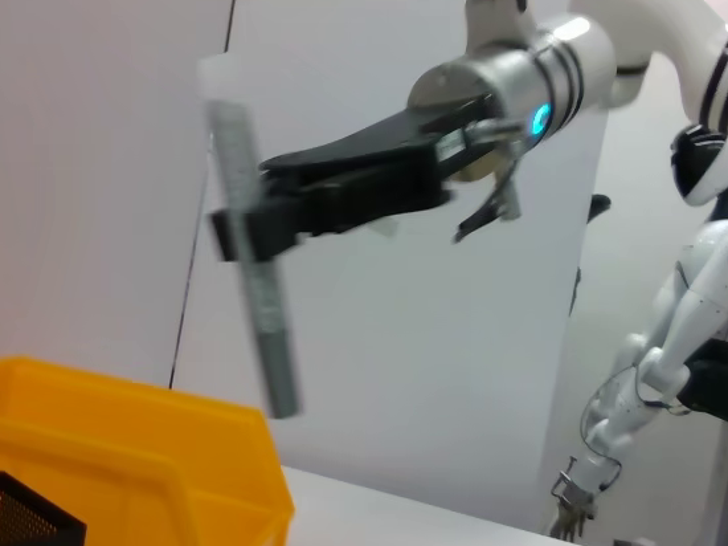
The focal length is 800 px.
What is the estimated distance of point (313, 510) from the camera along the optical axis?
0.708 m

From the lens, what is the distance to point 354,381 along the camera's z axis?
848mm

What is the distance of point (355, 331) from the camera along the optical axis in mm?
846

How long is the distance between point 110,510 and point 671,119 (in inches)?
90.77

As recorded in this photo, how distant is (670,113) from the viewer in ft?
7.843

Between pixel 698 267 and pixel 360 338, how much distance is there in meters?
1.354

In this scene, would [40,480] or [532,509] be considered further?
[532,509]

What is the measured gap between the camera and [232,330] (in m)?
0.861

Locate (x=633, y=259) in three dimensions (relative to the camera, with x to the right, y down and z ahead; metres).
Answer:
(0.801, -0.041, 2.421)

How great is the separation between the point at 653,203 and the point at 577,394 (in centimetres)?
61.1

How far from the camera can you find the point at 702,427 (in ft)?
7.546

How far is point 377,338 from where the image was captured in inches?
33.22

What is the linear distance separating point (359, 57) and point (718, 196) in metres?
1.554

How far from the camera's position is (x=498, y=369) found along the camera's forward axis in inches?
32.74

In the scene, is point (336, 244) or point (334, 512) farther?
point (336, 244)

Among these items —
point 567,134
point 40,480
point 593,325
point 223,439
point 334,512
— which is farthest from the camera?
point 593,325

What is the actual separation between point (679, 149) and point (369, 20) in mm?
1486

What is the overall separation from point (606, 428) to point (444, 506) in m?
1.085

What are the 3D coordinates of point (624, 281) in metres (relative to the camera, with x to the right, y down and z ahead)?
(0.776, 0.026, 2.428)

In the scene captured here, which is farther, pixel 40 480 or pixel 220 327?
pixel 220 327

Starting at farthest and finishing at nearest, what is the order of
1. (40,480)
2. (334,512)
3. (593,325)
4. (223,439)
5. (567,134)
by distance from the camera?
(593,325), (567,134), (334,512), (223,439), (40,480)

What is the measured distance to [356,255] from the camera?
84.3cm

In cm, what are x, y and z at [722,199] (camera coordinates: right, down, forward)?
(90.2, -18.5, 206.1)
